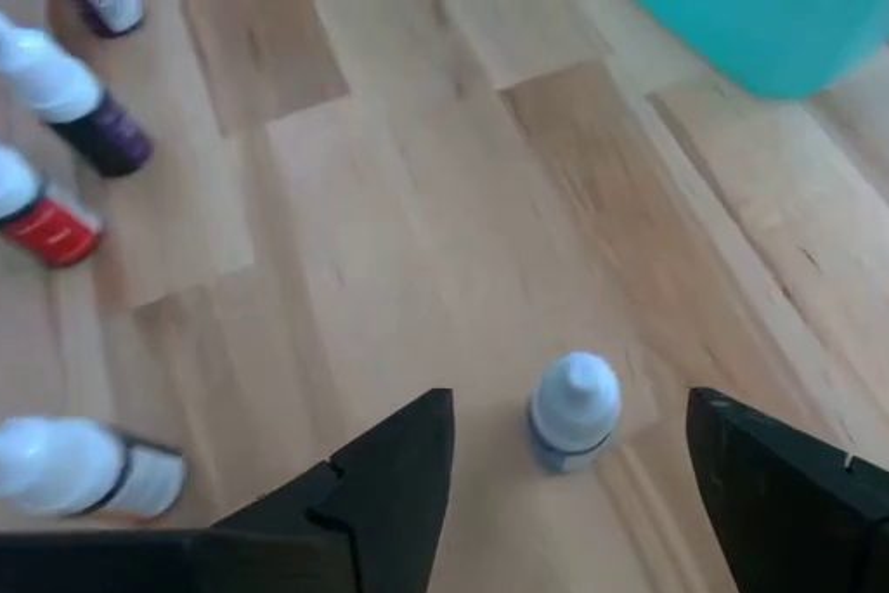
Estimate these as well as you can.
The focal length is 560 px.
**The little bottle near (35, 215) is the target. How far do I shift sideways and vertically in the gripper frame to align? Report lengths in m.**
Left: 0.133 meters, then up: 0.030 meters.

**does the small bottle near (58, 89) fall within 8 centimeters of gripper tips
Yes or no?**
No.

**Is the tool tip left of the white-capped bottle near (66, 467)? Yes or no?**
No.

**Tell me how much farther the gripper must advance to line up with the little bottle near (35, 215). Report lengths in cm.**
Around 4.4 centimeters.

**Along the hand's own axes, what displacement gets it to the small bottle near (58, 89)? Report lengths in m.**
Left: 0.129 meters, then up: 0.060 meters, then forward: 0.058 meters.

